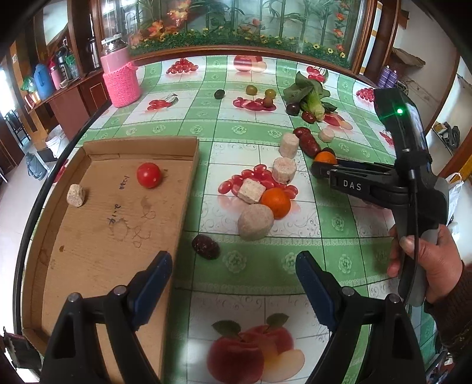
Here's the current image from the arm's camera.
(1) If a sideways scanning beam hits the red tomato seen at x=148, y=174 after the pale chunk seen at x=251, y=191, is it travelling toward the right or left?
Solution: Left
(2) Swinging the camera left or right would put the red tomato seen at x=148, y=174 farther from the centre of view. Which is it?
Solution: Right
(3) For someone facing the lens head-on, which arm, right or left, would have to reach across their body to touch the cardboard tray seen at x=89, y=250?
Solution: Left
